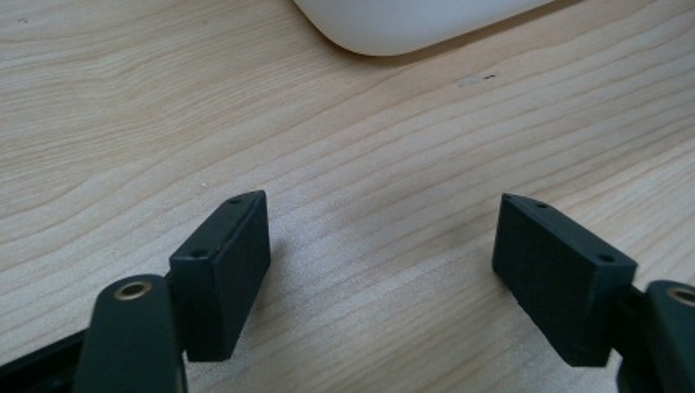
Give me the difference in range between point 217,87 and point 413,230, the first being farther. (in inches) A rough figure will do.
1 in
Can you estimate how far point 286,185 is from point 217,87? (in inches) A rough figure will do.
2 in
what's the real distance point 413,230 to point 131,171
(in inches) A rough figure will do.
4 in
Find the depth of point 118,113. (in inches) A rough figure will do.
5 in
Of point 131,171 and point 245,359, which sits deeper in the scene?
Point 131,171
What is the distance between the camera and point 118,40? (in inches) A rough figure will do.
6 in
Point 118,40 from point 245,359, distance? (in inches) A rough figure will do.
6 in
